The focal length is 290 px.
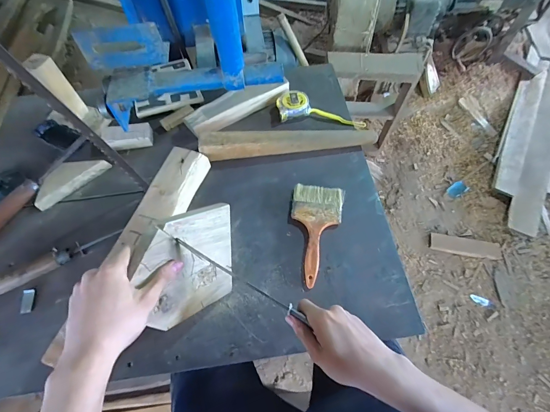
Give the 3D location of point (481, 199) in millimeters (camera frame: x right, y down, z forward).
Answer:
(1034, -30, 1467)

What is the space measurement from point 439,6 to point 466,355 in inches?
54.32

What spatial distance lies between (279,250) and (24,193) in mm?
482

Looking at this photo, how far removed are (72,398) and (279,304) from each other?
0.28 metres

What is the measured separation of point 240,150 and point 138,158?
0.22m

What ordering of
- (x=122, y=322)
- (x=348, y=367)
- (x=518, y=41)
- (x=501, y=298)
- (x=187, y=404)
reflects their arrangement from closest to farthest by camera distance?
(x=122, y=322), (x=348, y=367), (x=187, y=404), (x=501, y=298), (x=518, y=41)

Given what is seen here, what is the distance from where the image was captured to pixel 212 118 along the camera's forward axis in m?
0.62

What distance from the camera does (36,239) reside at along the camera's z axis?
0.53 meters

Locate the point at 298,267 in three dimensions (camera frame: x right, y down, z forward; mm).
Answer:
(39, 105, 497)

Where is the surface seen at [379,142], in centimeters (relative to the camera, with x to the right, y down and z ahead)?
(55.0, -33.5, 153.9)

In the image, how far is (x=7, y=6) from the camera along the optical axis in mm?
1530

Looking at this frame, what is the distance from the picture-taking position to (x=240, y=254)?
1.678 feet

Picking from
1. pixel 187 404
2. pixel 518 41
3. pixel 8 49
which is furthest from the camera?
pixel 518 41

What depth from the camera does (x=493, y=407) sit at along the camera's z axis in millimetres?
1025

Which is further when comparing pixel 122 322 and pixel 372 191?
pixel 372 191

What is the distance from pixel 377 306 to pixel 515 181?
1.42 metres

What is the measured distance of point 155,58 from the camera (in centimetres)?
37.4

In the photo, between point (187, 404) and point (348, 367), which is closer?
point (348, 367)

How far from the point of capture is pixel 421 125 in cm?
165.8

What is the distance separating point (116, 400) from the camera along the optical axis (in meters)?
0.98

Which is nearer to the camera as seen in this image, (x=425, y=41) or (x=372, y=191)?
(x=372, y=191)

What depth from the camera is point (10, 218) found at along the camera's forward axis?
0.54m

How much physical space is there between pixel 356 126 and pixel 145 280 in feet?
1.73
